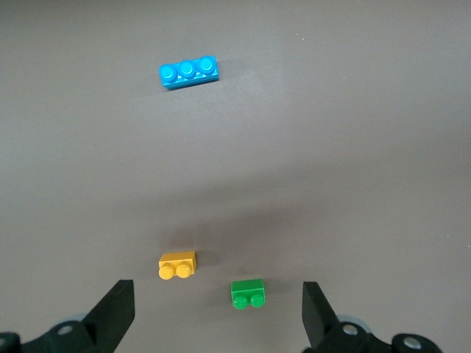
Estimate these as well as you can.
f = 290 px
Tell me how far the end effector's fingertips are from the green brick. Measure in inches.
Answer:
16.1 in from the fingertips.
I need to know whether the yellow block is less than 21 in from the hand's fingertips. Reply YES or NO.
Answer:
YES
